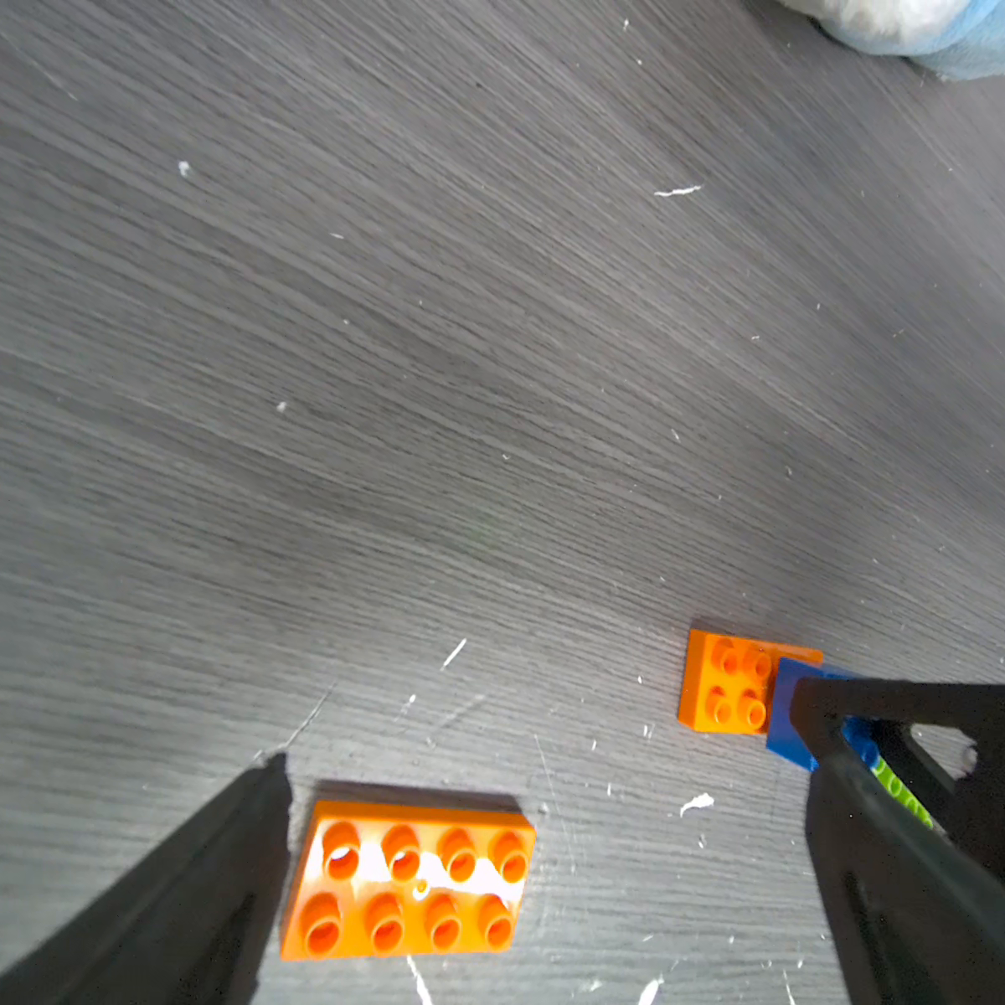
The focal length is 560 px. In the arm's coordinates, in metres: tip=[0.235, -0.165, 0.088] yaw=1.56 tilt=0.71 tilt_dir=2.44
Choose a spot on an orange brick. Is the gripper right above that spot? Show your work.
Orange brick: at (410, 877)
Going straight down, the gripper lands at: (410, 690)
Error right in the picture ≈ -0.003 m
Error up in the picture ≈ -0.042 m
Picture right, in the arm's axes = (cos(yaw), sin(yaw)) = (cos(1.56), sin(1.56)) = (0.011, 1.000)
Picture up, in the arm's axes = (-sin(yaw), cos(yaw)) = (-1.000, 0.011)
Move = error right × picture right + error up × picture up = -0.003 × (0.011, 1.000) + (-0.042) × (-1.000, 0.011) = (0.042, -0.003) m
Goal = tip + move = (0.235, -0.165) + (0.042, -0.003) = (0.277, -0.168) m
Distance to move = √(0.042² + (-0.003)²) = 0.042 m
Lined up (within 0.02 m)? 0.042 ≥ 0.02, so no
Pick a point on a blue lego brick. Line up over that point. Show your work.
Blue lego brick: at (785, 741)
Going straight down, the gripper lands at: (410, 690)
Error right in the picture ≈ 0.128 m
Error up in the picture ≈ -0.029 m
Picture right, in the arm's axes = (cos(yaw), sin(yaw)) = (cos(1.56), sin(1.56)) = (0.011, 1.000)
Picture up, in the arm's axes = (-sin(yaw), cos(yaw)) = (-1.000, 0.011)
Move = error right × picture right + error up × picture up = 0.128 × (0.011, 1.000) + (-0.029) × (-1.000, 0.011) = (0.030, 0.128) m
Goal = tip + move = (0.235, -0.165) + (0.030, 0.128) = (0.265, -0.037) m
Distance to move = √(0.030² + 0.128²) = 0.131 m
Lined up before moving (within 0.02 m)? 0.131 ≥ 0.02, so no
